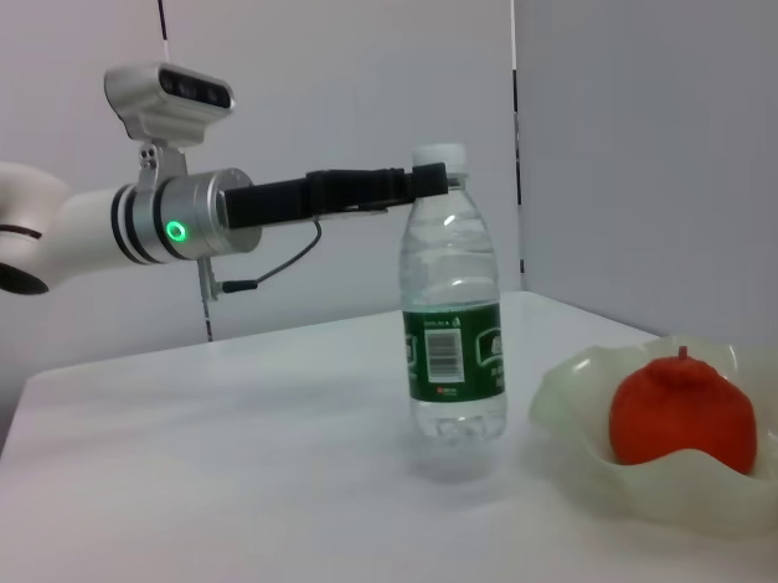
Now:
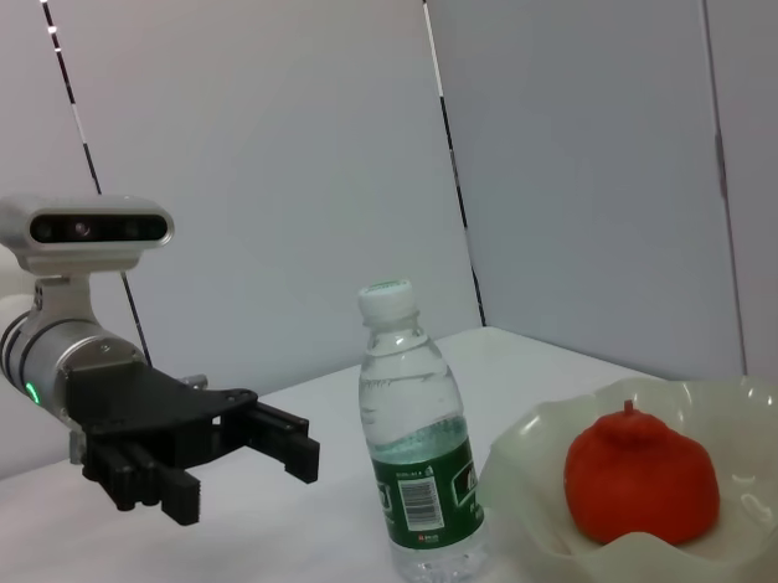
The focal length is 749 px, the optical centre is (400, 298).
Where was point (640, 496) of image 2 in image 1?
[685, 433]
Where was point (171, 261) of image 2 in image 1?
hidden
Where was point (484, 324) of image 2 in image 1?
[524, 289]
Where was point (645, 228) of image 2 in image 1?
[706, 203]
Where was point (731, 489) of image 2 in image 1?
[766, 443]
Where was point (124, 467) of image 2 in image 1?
moved
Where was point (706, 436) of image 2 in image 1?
[747, 395]
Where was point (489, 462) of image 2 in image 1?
[541, 389]
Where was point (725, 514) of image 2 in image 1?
[759, 464]
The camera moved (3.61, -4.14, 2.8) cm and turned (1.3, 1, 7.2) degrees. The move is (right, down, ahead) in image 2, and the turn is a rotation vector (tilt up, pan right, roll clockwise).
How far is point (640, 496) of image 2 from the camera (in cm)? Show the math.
Same point in image 1: (685, 433)
Lens distortion: small
Without the rotation = (685, 433) rotated by (-1.3, -1, -7.2) degrees = (687, 414)
Disparity in y = 414 - 496 = -82 px
Pixels from centre = 414 - 298 = 116 px
Depth = (focal length × move down - pixels from centre × move ahead) / disparity = (749 × (-4.14) - 116 × 2.8) / (-82) = (-3100.86 - 324.8) / (-82) = -3425.66 / (-82) = 41.8 cm
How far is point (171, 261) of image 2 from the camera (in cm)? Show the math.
Same point in image 1: hidden, so can't triangulate
Depth by eye ≈ 81.7 cm
